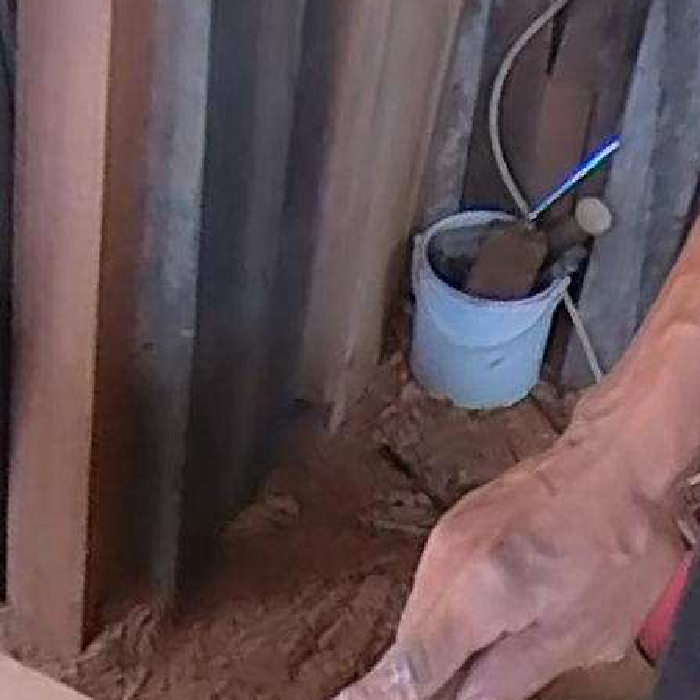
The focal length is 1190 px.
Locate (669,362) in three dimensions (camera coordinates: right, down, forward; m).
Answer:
(0.129, 0.005, 0.468)

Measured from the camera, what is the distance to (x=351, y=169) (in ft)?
4.799

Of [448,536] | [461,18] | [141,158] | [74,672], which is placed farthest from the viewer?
[461,18]

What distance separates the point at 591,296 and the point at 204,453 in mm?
527

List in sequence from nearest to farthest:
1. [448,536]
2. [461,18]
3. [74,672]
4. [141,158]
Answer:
[448,536] < [141,158] < [74,672] < [461,18]

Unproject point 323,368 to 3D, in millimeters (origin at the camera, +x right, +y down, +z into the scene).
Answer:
(-30, 22, 1461)

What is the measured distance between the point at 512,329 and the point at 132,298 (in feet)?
1.578

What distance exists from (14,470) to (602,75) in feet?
2.868

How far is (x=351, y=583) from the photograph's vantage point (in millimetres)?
1308

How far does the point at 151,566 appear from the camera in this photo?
129.2 centimetres

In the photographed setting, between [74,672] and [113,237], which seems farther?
[74,672]

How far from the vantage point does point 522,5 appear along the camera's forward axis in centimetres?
144.5

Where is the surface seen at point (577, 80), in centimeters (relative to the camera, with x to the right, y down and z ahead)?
(30.3, -35.9, 154.5)

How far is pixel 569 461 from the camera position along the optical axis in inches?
18.60

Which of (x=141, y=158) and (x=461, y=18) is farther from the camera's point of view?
(x=461, y=18)

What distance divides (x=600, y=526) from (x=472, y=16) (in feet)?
3.991

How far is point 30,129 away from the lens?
1305mm

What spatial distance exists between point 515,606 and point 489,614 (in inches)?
0.41

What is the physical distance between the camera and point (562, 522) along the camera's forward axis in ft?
1.481

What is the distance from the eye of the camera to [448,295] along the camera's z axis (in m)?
1.433

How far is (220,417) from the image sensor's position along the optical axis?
4.305 feet

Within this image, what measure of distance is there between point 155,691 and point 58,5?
73.3 cm
